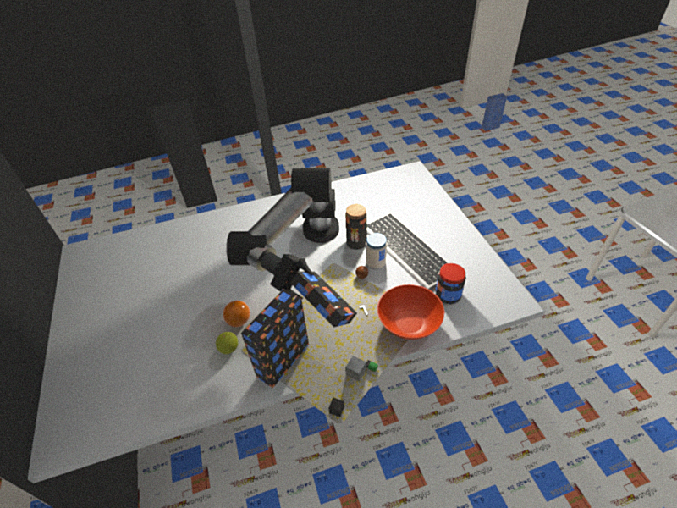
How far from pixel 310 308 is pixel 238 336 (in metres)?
0.228

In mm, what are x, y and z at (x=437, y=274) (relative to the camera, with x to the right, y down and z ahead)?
(312, 66, 1412)

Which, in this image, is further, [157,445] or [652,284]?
[652,284]

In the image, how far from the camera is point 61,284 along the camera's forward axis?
1473mm

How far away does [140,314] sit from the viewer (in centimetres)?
137.0

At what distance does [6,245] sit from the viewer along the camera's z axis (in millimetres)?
1227

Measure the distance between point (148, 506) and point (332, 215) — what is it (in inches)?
50.13

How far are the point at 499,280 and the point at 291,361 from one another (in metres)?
0.694

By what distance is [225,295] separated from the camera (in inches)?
55.50

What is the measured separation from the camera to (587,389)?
74.55 inches

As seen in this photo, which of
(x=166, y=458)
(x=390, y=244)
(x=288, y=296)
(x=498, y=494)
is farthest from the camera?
(x=166, y=458)

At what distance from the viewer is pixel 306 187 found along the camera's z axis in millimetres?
1263

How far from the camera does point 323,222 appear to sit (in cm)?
152.1

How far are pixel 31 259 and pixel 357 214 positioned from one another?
3.280ft

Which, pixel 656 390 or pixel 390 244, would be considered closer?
pixel 390 244

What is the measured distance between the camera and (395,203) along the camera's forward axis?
1.687m

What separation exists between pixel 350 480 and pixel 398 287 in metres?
0.844

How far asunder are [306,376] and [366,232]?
52.3 centimetres

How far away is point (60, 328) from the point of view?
1.345 m

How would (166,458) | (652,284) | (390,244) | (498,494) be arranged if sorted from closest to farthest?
1. (390,244)
2. (498,494)
3. (166,458)
4. (652,284)

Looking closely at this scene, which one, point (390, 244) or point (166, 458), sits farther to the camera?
point (166, 458)

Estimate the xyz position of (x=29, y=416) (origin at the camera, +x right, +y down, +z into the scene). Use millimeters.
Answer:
(-775, 408, 1118)

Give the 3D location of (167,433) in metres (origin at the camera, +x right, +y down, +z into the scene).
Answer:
(-0.423, 0.444, 1.107)
